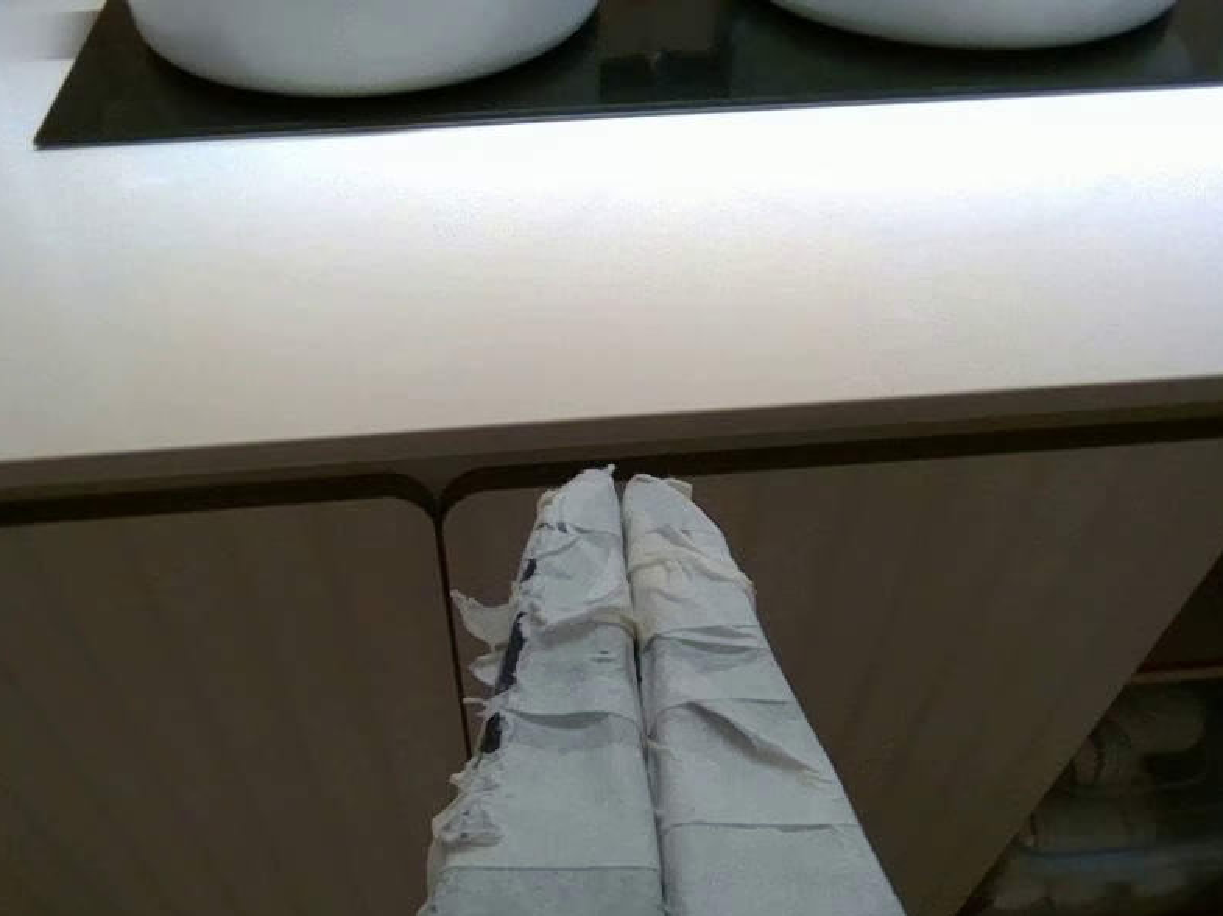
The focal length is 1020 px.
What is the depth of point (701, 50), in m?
0.694
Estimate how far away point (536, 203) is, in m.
0.564
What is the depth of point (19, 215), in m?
0.574
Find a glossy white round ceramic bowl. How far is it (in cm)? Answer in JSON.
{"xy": [315, 49], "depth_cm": 61.1}
